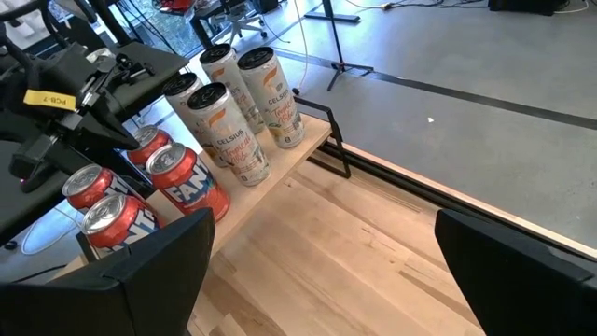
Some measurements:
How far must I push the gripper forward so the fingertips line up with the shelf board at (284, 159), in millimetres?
373 millimetres

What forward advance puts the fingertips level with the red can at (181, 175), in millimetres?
246 millimetres

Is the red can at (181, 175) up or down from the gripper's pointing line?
down

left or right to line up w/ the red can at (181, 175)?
left

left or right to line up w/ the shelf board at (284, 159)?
left

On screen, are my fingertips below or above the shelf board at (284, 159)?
below

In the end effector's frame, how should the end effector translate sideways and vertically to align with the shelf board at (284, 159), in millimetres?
left by 42 millimetres, down by 104 millimetres

